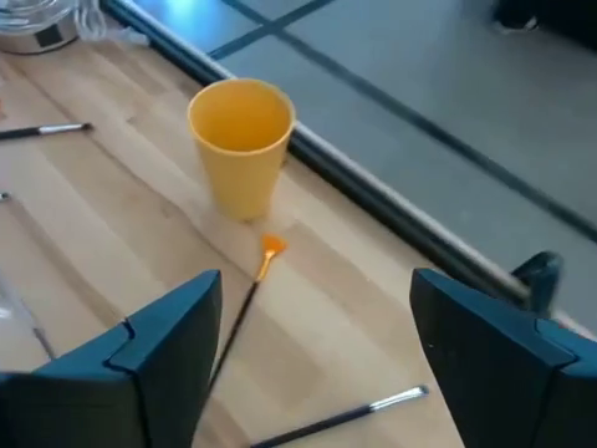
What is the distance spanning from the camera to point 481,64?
1.924 m

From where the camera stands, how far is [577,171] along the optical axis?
5.315ft

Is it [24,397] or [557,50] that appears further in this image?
[557,50]

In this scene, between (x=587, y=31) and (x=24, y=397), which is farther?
(x=587, y=31)

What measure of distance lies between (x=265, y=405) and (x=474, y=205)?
135.3cm

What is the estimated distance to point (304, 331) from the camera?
0.329 meters

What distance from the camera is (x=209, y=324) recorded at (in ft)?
0.300

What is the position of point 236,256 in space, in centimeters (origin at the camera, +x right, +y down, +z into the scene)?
(-5.5, 2.9, 35.9)

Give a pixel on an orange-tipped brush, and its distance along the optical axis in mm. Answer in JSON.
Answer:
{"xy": [244, 305], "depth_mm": 335}

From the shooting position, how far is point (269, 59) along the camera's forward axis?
1.783m

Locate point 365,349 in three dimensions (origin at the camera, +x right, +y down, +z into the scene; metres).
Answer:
(0.053, 0.100, 0.326)

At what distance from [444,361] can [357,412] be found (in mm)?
235

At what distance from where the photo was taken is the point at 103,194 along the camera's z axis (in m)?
0.378

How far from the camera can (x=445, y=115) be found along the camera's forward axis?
170.7cm

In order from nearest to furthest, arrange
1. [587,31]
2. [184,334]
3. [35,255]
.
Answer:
[184,334]
[35,255]
[587,31]

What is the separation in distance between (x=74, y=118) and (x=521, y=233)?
1.436 m

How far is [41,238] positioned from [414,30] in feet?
6.860

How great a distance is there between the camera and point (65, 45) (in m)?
0.484
